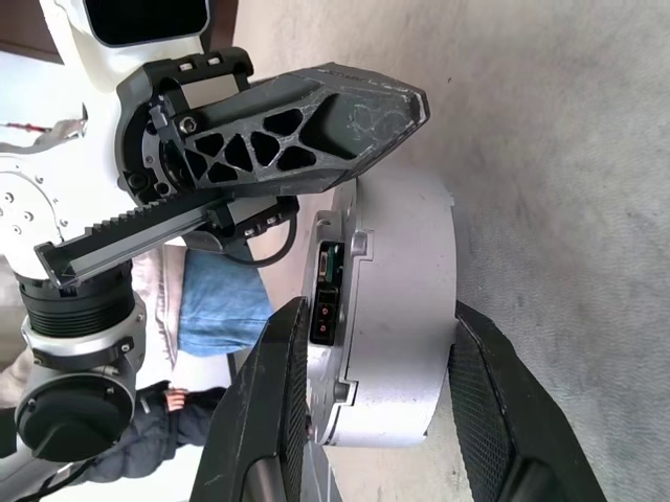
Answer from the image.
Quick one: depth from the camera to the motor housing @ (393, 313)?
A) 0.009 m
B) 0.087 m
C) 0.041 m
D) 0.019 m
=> B) 0.087 m
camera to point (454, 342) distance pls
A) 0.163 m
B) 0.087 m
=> B) 0.087 m
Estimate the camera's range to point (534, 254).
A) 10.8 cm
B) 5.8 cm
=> A) 10.8 cm
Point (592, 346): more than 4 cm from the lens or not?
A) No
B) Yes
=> B) Yes
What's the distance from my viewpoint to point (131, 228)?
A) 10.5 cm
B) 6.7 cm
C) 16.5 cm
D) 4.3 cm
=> A) 10.5 cm
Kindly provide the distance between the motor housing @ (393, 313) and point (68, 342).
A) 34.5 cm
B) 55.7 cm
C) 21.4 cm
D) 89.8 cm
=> C) 21.4 cm
